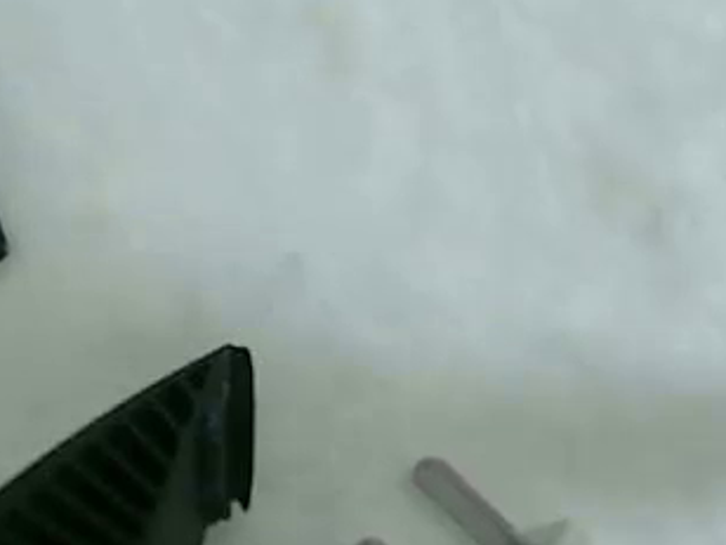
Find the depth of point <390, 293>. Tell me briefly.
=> Around 12.6 cm.
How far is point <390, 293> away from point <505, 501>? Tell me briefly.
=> About 2.9 cm.
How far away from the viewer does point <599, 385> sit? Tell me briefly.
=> Point <599, 385> sits about 12.7 cm away.
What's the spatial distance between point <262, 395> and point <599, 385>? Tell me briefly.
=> It's about 3.9 cm.
